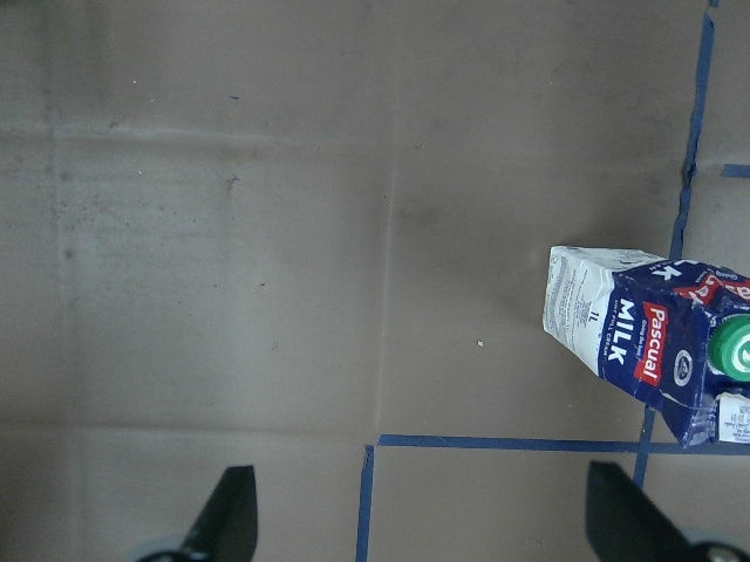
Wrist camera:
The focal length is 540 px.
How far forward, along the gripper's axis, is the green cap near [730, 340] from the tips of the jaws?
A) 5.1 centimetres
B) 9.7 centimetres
B
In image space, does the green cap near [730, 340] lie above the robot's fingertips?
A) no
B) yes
B
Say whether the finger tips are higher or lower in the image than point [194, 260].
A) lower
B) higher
A
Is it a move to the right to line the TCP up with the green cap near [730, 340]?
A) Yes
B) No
A
